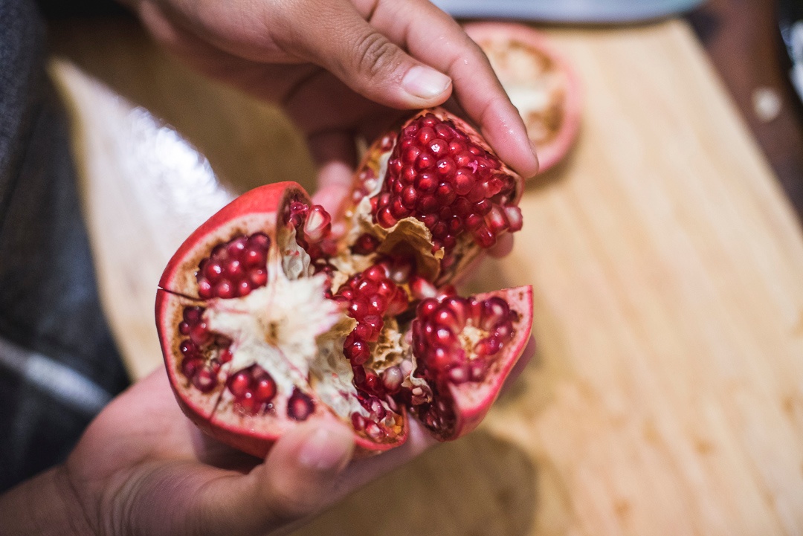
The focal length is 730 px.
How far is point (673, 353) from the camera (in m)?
0.317
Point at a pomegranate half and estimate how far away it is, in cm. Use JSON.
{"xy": [349, 299], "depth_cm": 23.2}
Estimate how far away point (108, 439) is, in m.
0.254
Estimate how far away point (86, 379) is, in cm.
32.4
